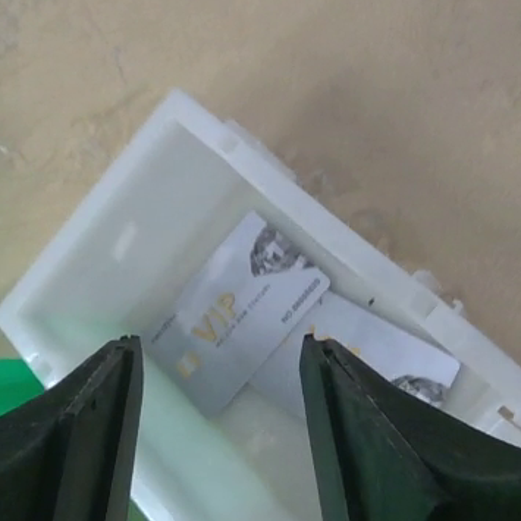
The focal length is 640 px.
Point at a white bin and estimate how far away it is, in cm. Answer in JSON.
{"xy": [84, 250], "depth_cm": 25.4}
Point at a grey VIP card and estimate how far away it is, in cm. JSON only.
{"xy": [251, 311], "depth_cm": 29.4}
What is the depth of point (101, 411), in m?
0.108
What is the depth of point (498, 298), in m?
0.261
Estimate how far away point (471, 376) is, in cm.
25.7
